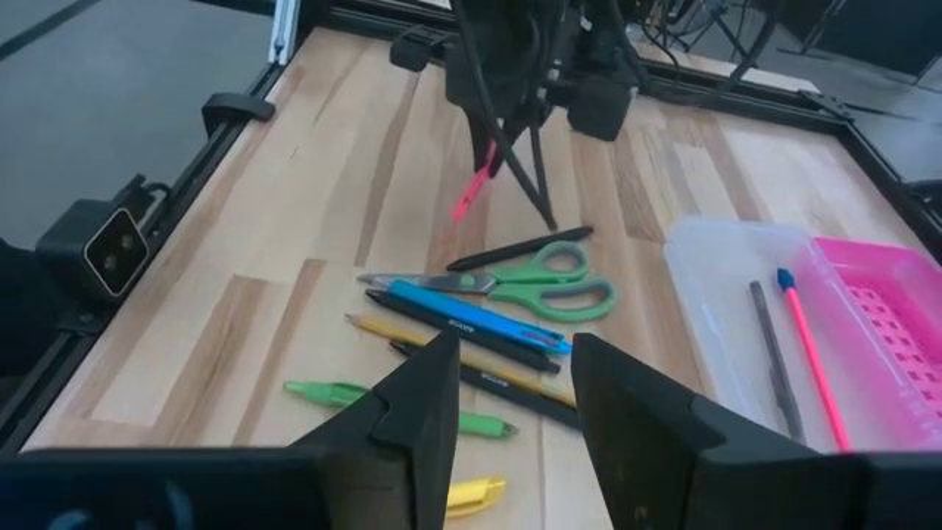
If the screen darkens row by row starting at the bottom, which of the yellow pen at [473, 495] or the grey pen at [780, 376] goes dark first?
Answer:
the yellow pen
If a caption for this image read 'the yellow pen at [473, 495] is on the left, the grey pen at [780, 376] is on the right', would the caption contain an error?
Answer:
no
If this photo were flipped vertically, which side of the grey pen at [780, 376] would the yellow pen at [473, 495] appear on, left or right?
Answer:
left
